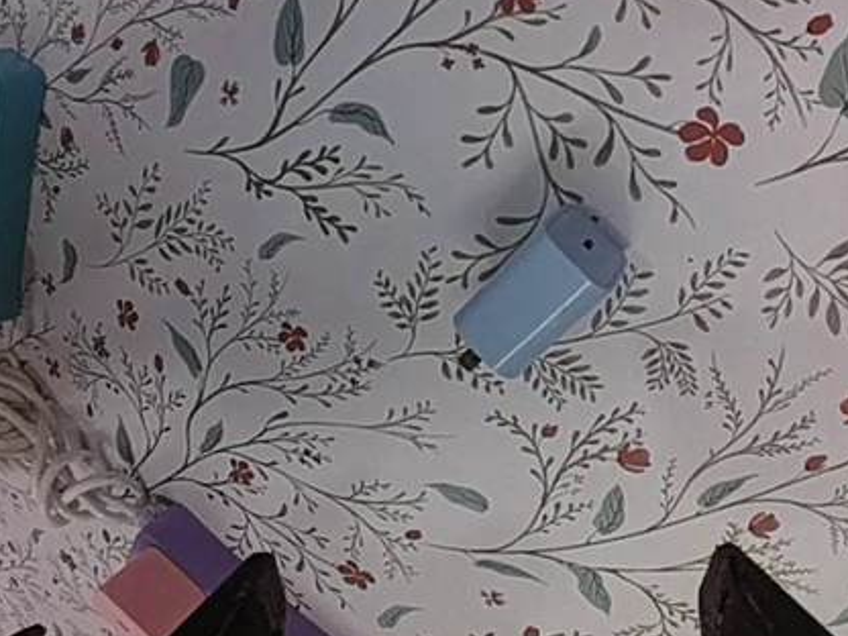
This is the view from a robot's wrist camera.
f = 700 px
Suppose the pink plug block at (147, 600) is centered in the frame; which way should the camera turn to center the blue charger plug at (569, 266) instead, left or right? right
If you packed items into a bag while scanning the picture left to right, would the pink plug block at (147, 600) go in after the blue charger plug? no
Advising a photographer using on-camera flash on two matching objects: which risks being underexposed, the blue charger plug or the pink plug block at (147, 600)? the pink plug block
